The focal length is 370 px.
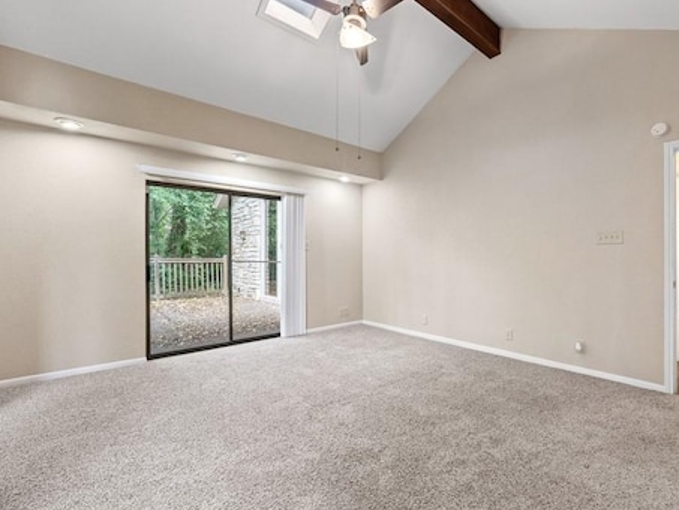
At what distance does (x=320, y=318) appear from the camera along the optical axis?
5858mm

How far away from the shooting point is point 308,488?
1916 millimetres

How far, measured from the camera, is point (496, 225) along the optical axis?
413 centimetres

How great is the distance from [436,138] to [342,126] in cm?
135

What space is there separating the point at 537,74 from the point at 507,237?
182 cm

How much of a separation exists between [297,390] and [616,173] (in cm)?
359

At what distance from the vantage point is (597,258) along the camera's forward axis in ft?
10.6

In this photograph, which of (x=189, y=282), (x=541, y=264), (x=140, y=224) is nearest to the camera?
(x=541, y=264)

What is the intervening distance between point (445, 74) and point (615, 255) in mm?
3132

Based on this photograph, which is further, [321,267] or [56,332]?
[321,267]

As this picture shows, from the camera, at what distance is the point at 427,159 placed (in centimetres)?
508

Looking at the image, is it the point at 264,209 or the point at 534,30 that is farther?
the point at 264,209

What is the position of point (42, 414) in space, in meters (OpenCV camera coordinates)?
(-2.17, 1.21, 3.13)

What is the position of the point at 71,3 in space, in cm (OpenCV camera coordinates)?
(-207, -198, 329)

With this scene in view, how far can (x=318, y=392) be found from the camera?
3273 mm

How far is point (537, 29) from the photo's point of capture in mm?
3701

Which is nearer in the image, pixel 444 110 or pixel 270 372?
pixel 270 372

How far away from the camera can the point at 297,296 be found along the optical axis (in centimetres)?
559

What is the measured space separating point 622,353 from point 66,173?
5.68m

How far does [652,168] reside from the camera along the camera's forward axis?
113 inches

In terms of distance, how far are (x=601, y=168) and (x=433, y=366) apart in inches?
103

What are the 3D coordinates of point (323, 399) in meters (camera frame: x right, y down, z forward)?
(-0.10, 1.21, 3.09)

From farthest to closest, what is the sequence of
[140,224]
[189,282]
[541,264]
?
[189,282], [140,224], [541,264]
